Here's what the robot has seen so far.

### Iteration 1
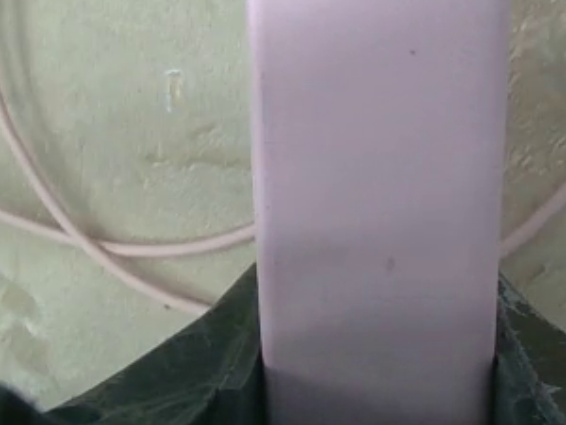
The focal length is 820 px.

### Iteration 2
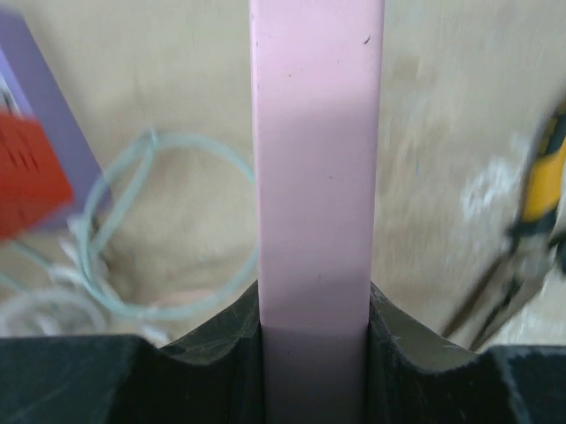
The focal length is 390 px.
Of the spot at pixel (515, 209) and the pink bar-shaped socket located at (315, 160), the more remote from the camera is the spot at pixel (515, 209).
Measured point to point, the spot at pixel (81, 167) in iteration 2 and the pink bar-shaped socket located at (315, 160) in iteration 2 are 22.2 cm apart.
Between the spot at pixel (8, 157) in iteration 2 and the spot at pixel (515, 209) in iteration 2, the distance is 26.5 cm.
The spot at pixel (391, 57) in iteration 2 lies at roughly 20.5 cm from the camera.
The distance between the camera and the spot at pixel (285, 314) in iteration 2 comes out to 9.3 cm.
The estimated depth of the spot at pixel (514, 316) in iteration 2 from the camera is 18.6 cm.
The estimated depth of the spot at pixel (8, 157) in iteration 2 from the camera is 21.4 cm.
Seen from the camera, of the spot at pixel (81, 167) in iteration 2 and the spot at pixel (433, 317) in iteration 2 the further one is the spot at pixel (81, 167) in iteration 2.
